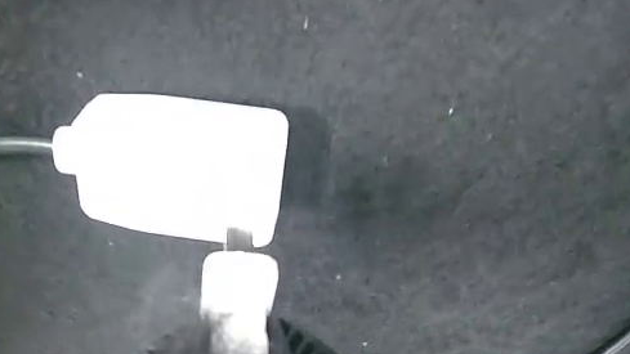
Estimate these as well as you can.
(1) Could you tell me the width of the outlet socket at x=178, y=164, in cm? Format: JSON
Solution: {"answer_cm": 3.3}
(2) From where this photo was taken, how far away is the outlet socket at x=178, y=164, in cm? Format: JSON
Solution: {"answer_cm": 13.5}
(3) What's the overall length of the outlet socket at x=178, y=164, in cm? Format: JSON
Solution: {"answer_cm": 5.6}
